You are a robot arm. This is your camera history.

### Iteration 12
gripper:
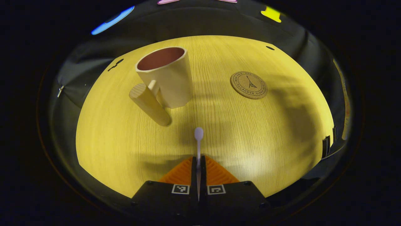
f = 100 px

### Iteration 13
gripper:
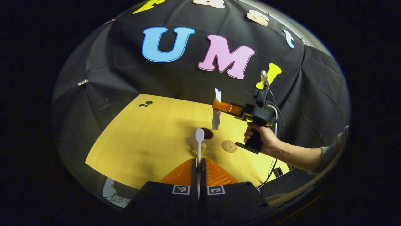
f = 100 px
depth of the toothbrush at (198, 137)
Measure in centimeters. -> 15.2 centimeters
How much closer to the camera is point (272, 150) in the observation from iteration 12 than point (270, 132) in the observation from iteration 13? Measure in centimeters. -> 7.6 centimeters
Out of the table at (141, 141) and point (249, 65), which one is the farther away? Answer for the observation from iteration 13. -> Point (249, 65)
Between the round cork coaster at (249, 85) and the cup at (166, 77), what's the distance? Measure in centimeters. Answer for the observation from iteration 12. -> 17.7 centimeters
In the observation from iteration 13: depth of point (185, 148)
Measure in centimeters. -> 43.0 centimeters
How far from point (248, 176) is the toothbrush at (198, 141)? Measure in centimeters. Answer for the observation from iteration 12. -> 11.4 centimeters
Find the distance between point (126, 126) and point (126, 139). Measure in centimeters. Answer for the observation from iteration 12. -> 3.2 centimeters
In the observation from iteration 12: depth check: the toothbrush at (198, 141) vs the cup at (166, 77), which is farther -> The toothbrush
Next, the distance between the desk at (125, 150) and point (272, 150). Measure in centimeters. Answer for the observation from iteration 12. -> 29.2 centimeters
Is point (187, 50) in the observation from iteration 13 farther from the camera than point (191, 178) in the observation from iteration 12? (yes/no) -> Yes
